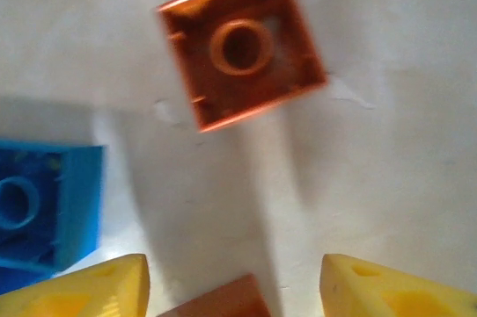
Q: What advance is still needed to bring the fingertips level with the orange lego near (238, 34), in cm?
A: Approximately 2.2cm
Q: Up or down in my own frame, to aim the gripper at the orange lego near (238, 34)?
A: Up
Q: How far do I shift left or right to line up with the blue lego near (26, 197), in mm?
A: Left 58mm
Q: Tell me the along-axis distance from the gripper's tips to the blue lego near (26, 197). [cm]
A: Approximately 1.1cm
